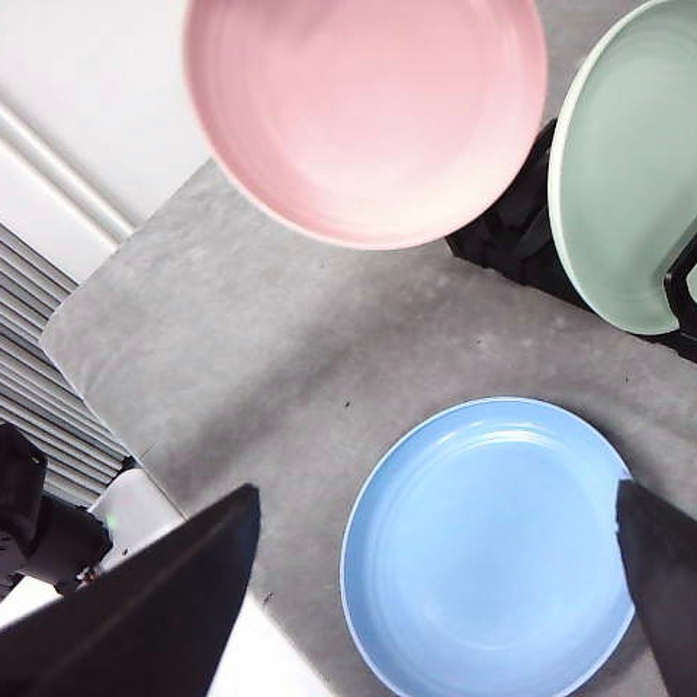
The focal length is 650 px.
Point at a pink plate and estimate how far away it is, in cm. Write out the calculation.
Location: (373, 122)
Endpoints: (202, 124), (537, 124)
Size in the image = 537 − 202 = 335 px
Real size ≈ 18.6 cm
Depth = focal length × real size ÷ size in the image = 650 × 18.6 ÷ 335 = 36.1 cm
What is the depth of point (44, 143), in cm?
136.3
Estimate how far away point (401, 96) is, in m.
0.389
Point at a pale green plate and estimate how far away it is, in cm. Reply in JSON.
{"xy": [667, 115], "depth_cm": 41.3}
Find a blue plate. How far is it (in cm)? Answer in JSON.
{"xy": [484, 587], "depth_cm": 41.1}
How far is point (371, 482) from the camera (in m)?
0.461
